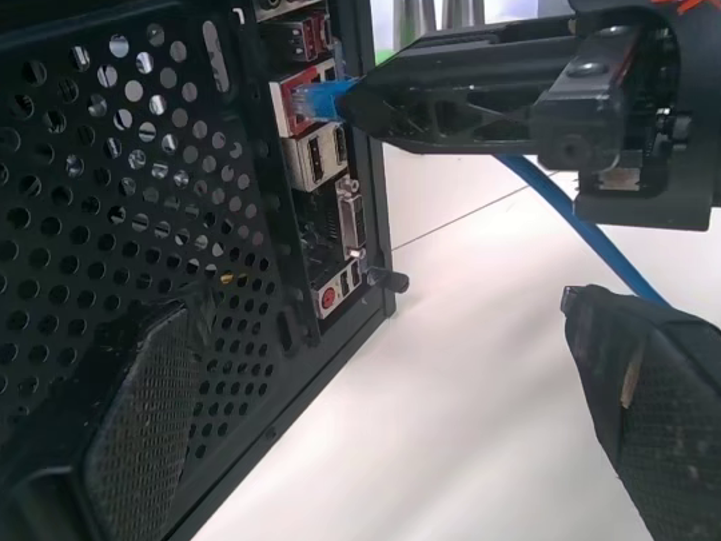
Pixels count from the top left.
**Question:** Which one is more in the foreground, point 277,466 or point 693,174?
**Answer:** Point 693,174.

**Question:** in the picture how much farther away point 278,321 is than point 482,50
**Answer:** 7.4 centimeters.

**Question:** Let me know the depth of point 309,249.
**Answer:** 20.8 centimeters.

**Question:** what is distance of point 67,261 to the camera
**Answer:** 12.3 centimeters.

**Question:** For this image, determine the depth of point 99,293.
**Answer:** 13.1 centimeters.

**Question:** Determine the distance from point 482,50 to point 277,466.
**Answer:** 16.8 centimeters.

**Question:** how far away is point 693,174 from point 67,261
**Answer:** 13.9 centimeters.

